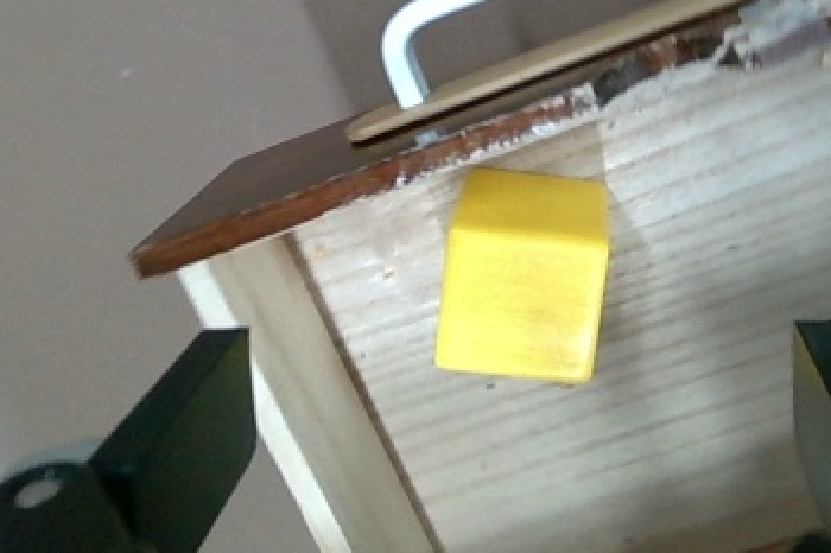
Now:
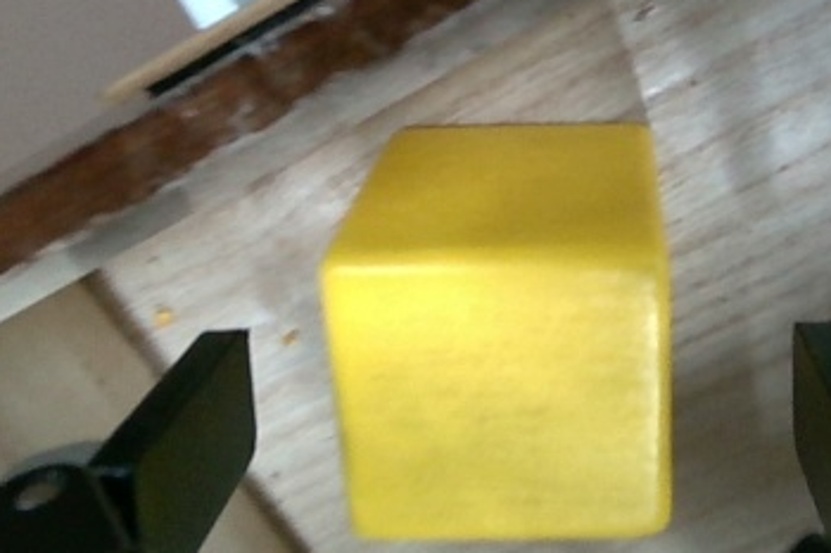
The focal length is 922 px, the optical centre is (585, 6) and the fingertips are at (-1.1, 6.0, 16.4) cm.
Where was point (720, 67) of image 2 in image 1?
[647, 158]
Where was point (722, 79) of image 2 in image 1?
[648, 165]
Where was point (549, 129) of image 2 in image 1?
[553, 178]
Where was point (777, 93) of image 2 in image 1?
[675, 177]
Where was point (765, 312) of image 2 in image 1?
[655, 295]
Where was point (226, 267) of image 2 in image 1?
[361, 230]
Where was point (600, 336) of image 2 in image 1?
[572, 278]
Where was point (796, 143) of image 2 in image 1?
[682, 204]
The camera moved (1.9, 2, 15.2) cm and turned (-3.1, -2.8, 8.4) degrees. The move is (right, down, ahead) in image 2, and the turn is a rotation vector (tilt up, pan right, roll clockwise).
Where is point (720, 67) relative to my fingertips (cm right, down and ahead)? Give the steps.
In image 1: (647, 158)
Lens distortion: small, but the parallax is too slight for a reliable depth
Estimated depth ≈ 17.0 cm
Right of the camera = (x - centre x) * depth / focal length = (720 - 585) * 17.0 / 922 = 2.5 cm
Down from the camera = (y - centre y) * depth / focal length = (67 - 6) * 17.0 / 922 = 1.1 cm
From the fingertips = (right, down, depth) - fingertips = (2.5, 1.1, 17.0) - (-1.1, 6.0, 16.4) = (3.6, -4.9, 0.6) cm
Between the fingers? no
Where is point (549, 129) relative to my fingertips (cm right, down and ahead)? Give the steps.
In image 1: (553, 178)
Lens distortion: small
Corrected for the turn = (553, 178) rotated by (3.1, 2.8, -8.4) degrees = (620, 127)
Disparity in x = 620 - 549 = 71 px
Pixels from centre = 620 - 585 = 35 px
Depth = (focal length * move right - pixels from centre * move ahead) / disparity = (922 * 1.9 - 35 * 15.2) / 71 = (1751.8 - 532) / 71 = 1219.8 / 71 = 17.2 cm
Right of the camera = (x - centre x) * depth / focal length = (549 - 585) * 17.2 / 922 = -0.7 cm
Down from the camera = (y - centre y) * depth / focal length = (129 - 6) * 17.2 / 922 = 2.3 cm
From the fingertips = (right, down, depth) - fingertips = (-0.7, 2.3, 17.2) - (-1.1, 6.0, 16.4) = (0.4, -3.7, 0.8) cm
Between the fingers? no
